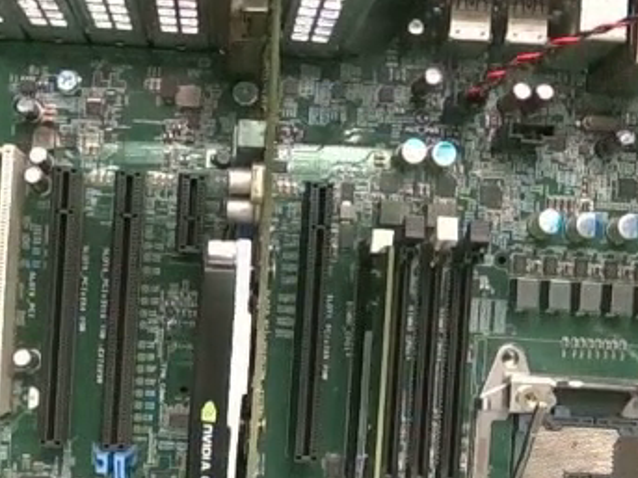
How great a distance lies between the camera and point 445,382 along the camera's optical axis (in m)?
0.245

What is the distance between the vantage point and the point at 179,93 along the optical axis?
0.799 feet

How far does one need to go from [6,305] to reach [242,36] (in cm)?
11.0

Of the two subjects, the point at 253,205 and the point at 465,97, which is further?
the point at 465,97

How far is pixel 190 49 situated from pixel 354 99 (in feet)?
0.186

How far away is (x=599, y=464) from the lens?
25.0 centimetres

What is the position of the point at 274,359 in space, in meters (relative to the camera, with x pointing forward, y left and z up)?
(0.239, 0.015, -0.040)

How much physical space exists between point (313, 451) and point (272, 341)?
0.125 feet

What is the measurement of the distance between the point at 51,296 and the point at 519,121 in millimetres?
164

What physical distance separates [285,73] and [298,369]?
3.86 inches

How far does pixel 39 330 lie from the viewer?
230mm

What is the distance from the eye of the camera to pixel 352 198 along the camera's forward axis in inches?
9.78

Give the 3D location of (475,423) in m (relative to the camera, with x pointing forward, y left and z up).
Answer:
(0.246, -0.051, -0.061)

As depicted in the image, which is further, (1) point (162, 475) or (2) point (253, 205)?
(1) point (162, 475)

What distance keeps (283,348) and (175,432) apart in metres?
0.045

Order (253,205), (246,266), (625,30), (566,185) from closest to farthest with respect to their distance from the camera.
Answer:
(246,266) → (253,205) → (625,30) → (566,185)

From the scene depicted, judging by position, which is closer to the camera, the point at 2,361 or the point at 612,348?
the point at 2,361

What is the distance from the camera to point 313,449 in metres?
0.235

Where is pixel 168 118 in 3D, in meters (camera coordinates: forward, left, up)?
(0.243, 0.050, 0.040)

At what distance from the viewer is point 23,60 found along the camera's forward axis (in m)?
0.238

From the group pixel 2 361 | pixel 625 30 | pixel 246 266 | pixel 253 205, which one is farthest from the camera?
pixel 625 30

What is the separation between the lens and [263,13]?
0.190m

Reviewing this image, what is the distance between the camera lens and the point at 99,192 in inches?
9.35
